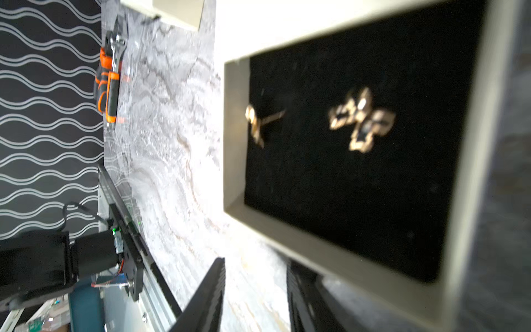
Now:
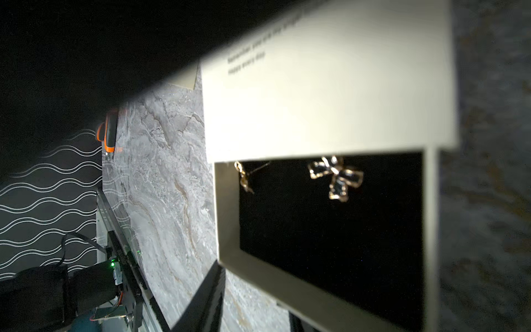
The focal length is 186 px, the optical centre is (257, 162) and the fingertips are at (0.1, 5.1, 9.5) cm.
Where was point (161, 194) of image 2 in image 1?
[163, 153]
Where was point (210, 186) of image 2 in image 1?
[214, 131]
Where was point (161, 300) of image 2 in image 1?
[162, 263]
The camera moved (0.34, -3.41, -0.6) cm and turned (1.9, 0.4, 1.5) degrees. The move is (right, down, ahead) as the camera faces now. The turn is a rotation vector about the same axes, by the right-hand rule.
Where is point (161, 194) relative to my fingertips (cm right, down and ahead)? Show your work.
Same point in image 1: (163, 153)
Lens distortion: small, but non-square pixels can throw off triangulation
Estimated depth ~ 21.7 cm
Right of the camera ~ -11.2 cm
Down from the camera ~ 3.5 cm
From the fingertips = (right, down, depth) - fingertips = (-11.2, 3.5, 21.7) - (0.1, 5.1, 9.5) = (-11.3, -1.6, 12.2) cm
Between the fingers? no
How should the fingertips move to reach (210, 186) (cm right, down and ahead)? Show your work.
Same point in image 1: (214, 131)
Lens distortion: small, but non-square pixels can throw off triangulation
Estimated depth ~ 14.8 cm
Right of the camera = (x - centre x) * depth / focal length = (210 - 257) * 14.8 / 186 = -3.7 cm
Down from the camera = (y - centre y) * depth / focal length = (186 - 162) * 14.8 / 186 = 1.9 cm
From the fingertips = (right, down, depth) - fingertips = (-3.7, 1.9, 14.8) - (0.1, 5.1, 9.5) = (-3.8, -3.2, 5.3) cm
Between the fingers? no
